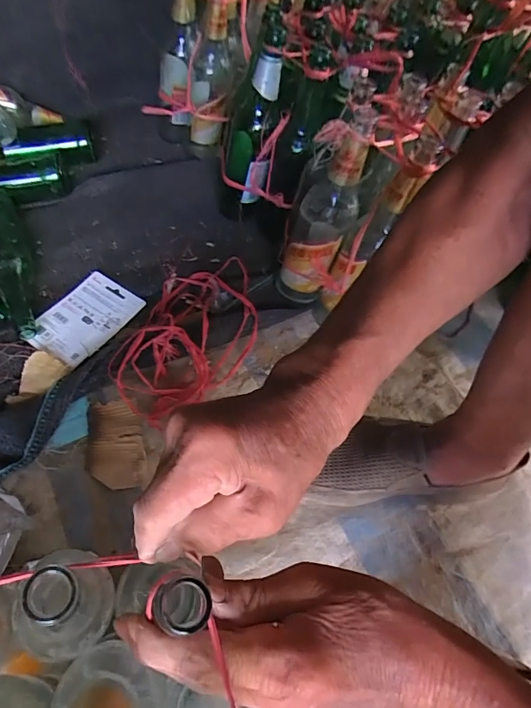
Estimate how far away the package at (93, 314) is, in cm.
59.7
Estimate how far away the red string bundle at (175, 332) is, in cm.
56.7
